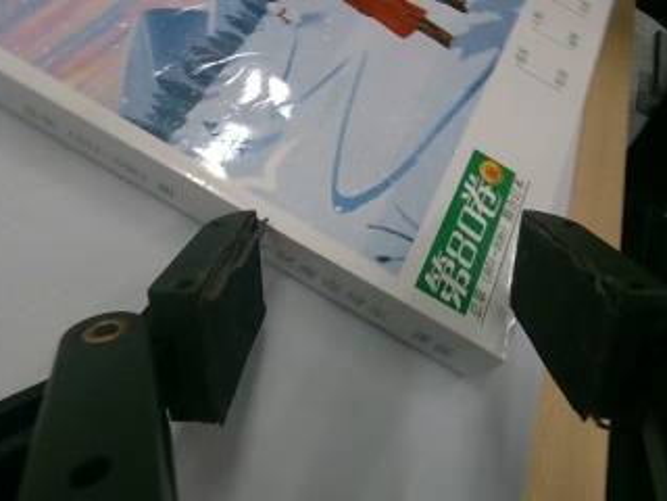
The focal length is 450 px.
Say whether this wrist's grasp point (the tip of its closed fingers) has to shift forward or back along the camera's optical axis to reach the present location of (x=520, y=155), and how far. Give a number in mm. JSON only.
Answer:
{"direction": "forward", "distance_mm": 27}

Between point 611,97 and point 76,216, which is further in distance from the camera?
point 611,97

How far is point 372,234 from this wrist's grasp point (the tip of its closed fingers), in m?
0.011

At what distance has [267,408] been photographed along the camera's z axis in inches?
4.20

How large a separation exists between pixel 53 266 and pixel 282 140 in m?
0.062

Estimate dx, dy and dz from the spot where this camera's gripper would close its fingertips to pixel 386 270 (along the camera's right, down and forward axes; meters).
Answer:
(-0.003, 0.003, 0.003)

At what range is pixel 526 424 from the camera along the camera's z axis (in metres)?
0.120

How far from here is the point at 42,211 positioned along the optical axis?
0.363 feet

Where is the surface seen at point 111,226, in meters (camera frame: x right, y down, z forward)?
(-0.054, -0.006, 0.114)

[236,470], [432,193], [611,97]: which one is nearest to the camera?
[236,470]

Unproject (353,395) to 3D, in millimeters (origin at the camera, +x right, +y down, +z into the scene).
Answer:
(5, 36, 112)

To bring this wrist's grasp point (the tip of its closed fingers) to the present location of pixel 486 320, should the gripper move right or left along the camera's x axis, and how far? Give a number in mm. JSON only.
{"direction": "right", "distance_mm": 22}

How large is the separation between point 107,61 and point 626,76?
0.225m

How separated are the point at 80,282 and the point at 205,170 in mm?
39

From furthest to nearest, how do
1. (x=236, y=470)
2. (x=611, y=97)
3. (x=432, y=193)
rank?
(x=611, y=97)
(x=432, y=193)
(x=236, y=470)

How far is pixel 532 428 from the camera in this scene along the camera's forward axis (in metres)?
0.120

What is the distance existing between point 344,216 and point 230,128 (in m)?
0.039

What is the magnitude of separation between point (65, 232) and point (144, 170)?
0.023 meters

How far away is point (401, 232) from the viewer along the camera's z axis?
0.119m

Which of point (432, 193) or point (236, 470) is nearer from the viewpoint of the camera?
point (236, 470)

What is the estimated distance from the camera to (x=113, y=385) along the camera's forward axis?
59 mm

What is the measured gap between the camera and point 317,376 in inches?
4.41

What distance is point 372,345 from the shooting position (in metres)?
0.118

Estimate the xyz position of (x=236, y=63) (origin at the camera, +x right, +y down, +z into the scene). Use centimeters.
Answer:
(-2.8, -5.4, 13.2)

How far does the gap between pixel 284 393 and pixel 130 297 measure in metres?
0.043

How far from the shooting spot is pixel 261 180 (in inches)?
4.64

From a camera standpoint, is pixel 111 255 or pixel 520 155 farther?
pixel 520 155
